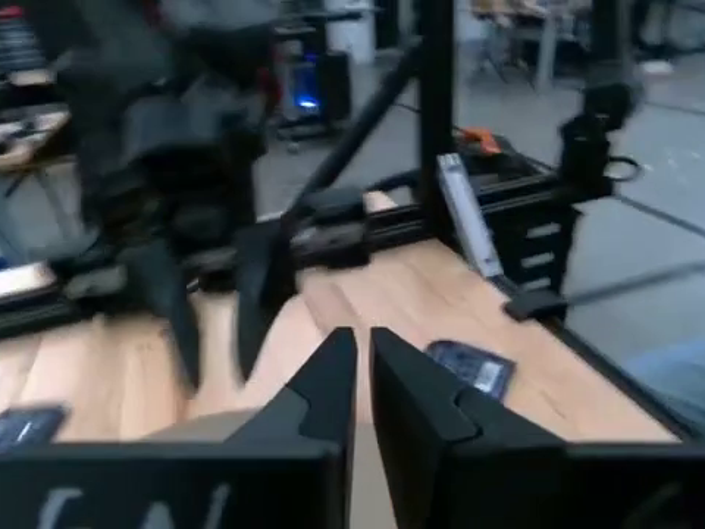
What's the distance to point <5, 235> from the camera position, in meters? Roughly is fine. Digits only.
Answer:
1.74
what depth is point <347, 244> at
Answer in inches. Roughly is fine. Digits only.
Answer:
11
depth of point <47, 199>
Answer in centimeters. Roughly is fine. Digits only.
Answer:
301
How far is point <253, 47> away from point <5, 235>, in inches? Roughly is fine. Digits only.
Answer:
78
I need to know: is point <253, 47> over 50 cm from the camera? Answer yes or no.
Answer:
no
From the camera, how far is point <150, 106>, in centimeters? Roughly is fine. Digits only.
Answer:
23
